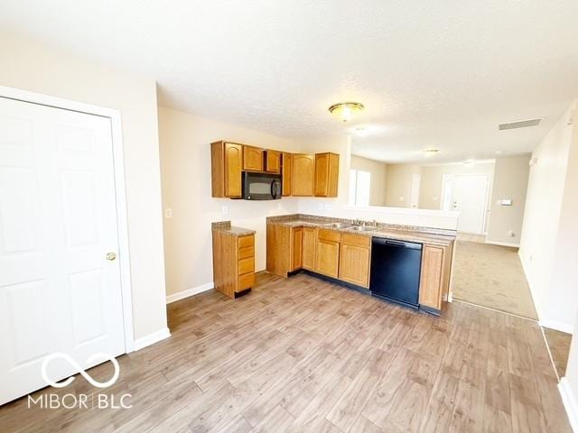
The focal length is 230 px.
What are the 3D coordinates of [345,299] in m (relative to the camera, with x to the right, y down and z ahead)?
(0.80, 1.17, 3.30)

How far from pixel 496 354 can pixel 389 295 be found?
1172 mm

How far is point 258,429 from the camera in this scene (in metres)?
1.48

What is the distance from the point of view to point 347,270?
3.59 m

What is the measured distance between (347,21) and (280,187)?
275 cm

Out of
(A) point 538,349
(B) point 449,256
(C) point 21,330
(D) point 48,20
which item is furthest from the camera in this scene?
(B) point 449,256

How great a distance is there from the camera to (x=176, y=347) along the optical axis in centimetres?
224

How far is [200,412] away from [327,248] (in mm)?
2678

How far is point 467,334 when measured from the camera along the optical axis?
253cm

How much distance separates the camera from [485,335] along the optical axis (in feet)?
8.27

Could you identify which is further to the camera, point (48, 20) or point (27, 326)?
point (27, 326)

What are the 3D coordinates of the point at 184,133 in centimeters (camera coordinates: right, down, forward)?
(-140, -111, 312)

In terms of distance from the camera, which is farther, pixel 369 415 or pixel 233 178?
pixel 233 178

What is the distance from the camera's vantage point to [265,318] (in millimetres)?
2746

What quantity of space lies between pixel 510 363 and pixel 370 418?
1549 mm

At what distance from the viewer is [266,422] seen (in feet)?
5.00

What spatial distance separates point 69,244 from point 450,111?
4.14 m

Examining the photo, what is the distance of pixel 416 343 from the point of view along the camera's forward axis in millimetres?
2357

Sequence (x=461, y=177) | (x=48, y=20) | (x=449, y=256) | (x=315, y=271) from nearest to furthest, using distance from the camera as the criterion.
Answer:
(x=48, y=20), (x=449, y=256), (x=315, y=271), (x=461, y=177)

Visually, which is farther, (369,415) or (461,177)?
(461,177)

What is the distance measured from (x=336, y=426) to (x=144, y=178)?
2.47 meters

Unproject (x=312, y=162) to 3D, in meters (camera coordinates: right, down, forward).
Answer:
(0.42, -0.97, 4.21)

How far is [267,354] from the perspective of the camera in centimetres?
215
